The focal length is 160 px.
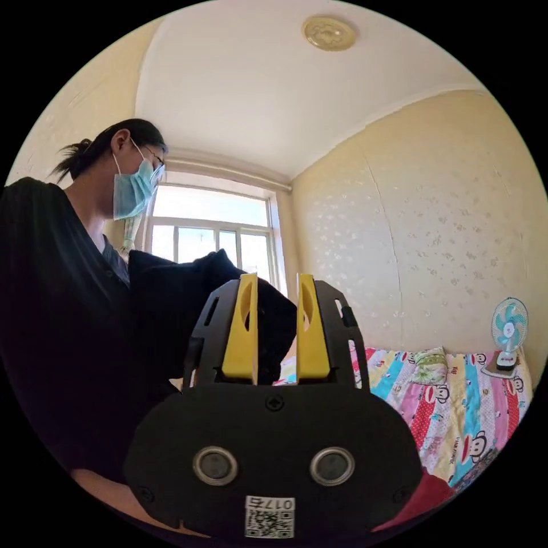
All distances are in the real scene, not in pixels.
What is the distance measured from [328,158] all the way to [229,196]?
151.3 cm

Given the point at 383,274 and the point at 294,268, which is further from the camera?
the point at 294,268

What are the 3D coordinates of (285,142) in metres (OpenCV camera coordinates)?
(0.166, -1.696, 1.579)

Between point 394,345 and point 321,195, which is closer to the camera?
point 394,345

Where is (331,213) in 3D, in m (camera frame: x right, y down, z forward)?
(0.706, -0.775, 1.754)

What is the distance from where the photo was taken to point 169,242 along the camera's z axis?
1682 mm

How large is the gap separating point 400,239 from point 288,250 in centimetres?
145.9

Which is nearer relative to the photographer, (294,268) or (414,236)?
(414,236)

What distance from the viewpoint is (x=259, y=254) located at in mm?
2338

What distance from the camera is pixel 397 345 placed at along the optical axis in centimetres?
114.1

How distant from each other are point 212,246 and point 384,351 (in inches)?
89.17

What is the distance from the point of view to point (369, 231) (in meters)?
1.371

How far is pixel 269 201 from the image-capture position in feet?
7.832

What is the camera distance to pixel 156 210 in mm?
1628

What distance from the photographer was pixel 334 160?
1.574 meters

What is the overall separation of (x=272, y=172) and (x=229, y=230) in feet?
3.783

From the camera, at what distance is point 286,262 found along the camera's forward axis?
223.7 cm

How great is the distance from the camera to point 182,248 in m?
1.782

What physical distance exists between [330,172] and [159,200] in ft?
7.340

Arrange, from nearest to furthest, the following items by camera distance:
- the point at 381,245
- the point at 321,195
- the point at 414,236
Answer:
the point at 414,236 → the point at 381,245 → the point at 321,195

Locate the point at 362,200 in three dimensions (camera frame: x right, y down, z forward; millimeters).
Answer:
(929, -801, 1382)

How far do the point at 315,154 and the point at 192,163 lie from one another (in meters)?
1.641

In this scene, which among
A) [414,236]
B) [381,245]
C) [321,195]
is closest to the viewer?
[414,236]
